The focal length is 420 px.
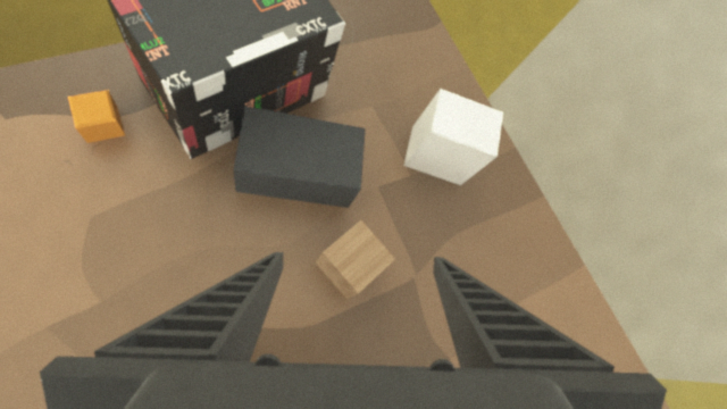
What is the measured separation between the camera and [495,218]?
31.3 centimetres

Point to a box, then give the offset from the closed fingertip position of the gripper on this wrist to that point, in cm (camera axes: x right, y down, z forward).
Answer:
(227, 59), offset (-6.7, -9.6, 5.1)

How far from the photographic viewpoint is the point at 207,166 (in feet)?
0.894

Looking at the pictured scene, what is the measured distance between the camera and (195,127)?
24.1 centimetres

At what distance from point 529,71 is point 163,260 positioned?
67.8cm

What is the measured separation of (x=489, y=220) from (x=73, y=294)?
26.7 centimetres

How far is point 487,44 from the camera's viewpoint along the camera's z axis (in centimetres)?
121.8

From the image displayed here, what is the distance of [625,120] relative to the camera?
60.9 cm

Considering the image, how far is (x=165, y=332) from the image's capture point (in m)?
0.096

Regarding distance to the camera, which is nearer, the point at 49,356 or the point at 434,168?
the point at 49,356

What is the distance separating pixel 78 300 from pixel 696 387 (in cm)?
131.6

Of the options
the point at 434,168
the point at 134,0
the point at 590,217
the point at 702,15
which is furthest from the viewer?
the point at 590,217

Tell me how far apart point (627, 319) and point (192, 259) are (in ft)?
2.490

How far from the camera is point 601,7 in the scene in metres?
0.580

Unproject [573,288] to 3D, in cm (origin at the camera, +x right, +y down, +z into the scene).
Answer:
(15.5, 6.2, 31.1)

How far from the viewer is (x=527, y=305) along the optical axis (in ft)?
0.976

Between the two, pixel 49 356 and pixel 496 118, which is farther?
pixel 496 118

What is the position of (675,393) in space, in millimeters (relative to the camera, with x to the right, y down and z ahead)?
(746, 453, 1008)

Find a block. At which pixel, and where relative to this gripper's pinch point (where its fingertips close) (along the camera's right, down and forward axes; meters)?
(354, 260), offset (-0.003, 0.010, 0.082)
